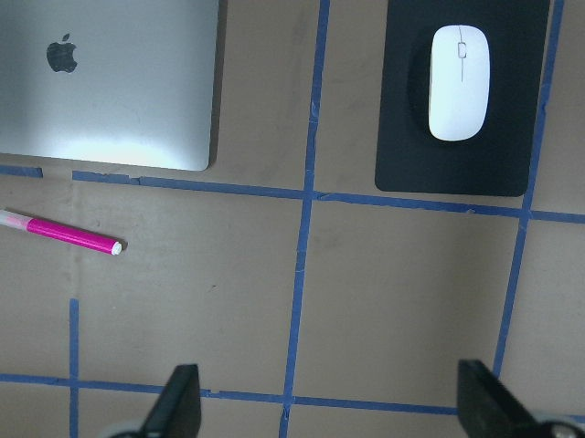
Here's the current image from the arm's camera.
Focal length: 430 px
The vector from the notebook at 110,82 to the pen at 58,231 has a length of 16.5 centimeters.
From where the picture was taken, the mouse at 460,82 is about 41.8 centimeters away.
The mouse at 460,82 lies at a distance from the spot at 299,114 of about 16.2 centimeters.
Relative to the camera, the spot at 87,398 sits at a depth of 49.1 centimeters.
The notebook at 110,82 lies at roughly 43.1 centimeters from the camera.
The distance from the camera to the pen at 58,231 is 44.9 centimeters.
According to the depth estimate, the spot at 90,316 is 47.6 centimeters from the camera.
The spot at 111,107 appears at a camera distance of 43.5 centimeters.
